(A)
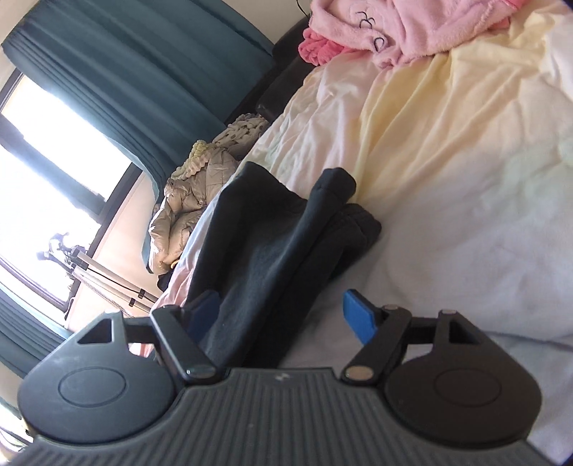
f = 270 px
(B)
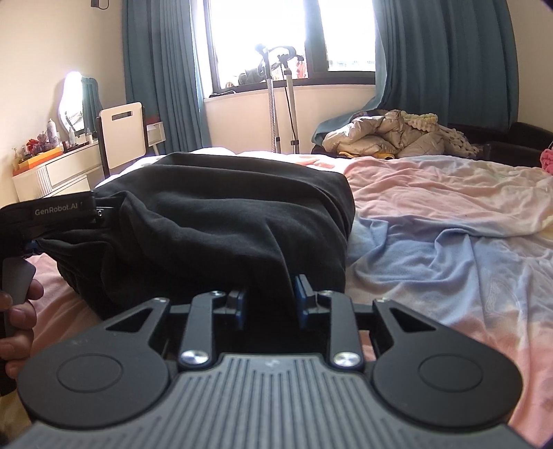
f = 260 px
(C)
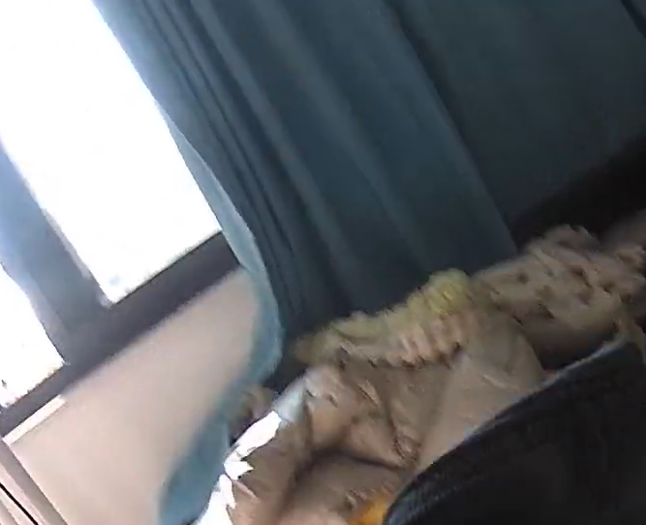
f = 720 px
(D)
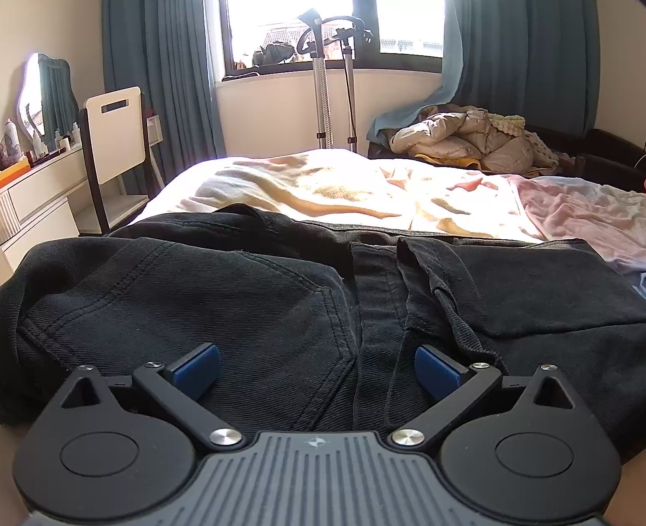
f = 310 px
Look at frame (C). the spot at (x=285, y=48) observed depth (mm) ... 1421
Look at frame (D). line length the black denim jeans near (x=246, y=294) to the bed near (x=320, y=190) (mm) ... 280
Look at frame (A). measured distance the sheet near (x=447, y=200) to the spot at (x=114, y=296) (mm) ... 1514
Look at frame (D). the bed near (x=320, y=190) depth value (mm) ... 428
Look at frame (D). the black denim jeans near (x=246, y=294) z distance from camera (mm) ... 178
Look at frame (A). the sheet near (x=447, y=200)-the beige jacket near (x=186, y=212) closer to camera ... sheet
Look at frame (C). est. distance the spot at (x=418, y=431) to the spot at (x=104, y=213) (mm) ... 950
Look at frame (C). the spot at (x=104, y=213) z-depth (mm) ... 1608
